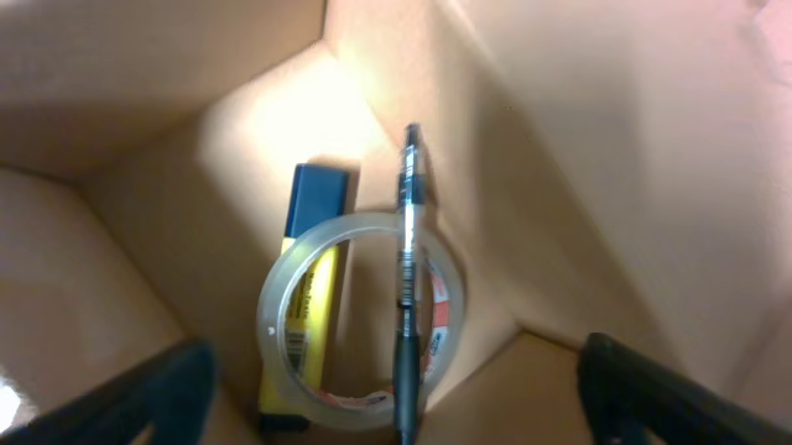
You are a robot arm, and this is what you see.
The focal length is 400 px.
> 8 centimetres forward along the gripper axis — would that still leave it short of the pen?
no
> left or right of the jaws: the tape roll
left
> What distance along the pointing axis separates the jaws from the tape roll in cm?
5.0 centimetres
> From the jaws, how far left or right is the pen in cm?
right: 0.7 centimetres
